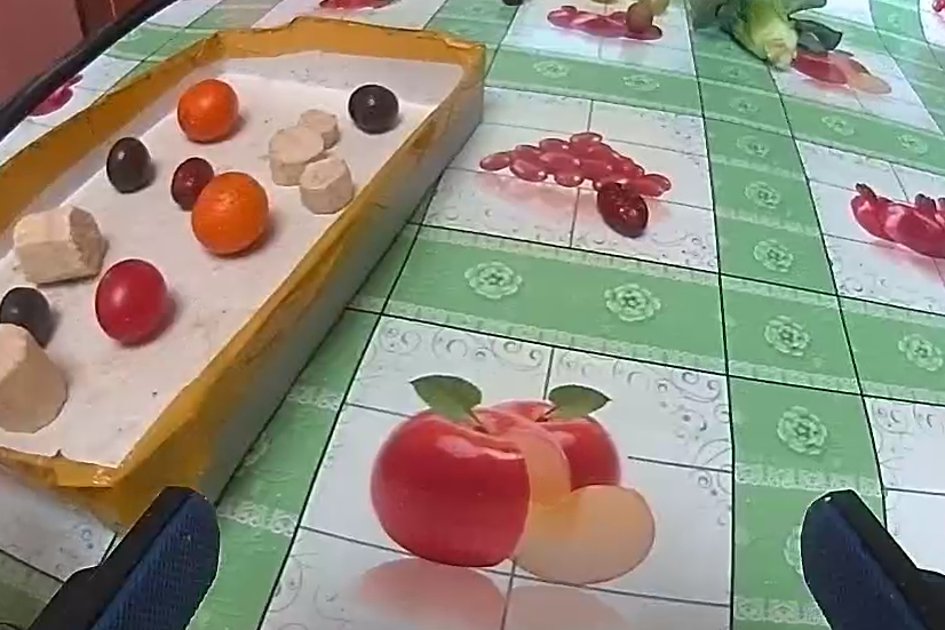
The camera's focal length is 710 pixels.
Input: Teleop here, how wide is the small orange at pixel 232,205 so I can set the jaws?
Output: About 3.5cm.
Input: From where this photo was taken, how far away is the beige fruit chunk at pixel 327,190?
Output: About 30.4cm.
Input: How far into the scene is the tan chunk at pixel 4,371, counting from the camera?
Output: About 19.8cm.
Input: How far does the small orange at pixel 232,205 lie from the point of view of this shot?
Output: About 27.6cm.
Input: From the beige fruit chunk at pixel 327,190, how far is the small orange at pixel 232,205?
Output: About 4.5cm.
